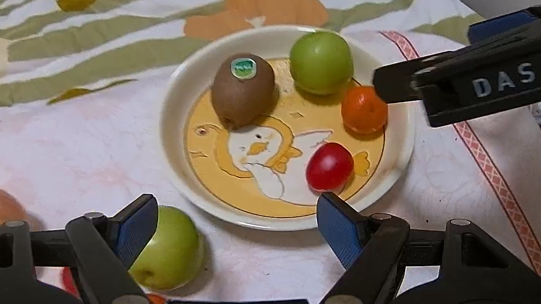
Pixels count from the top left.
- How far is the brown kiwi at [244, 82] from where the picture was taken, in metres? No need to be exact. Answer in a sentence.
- The range from the camera to the brown kiwi at [244, 82] is 0.28m.
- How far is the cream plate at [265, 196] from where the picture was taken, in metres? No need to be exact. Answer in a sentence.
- The range from the camera to the cream plate at [265, 196] is 0.25m.
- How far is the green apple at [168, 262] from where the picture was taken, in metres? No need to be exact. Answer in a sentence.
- The range from the camera to the green apple at [168, 262] is 0.20m.
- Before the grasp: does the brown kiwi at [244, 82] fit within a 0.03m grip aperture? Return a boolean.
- False
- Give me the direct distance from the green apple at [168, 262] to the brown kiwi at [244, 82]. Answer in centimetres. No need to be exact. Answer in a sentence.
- As the crow flies, the green apple at [168, 262] to the brown kiwi at [244, 82] is 15cm.
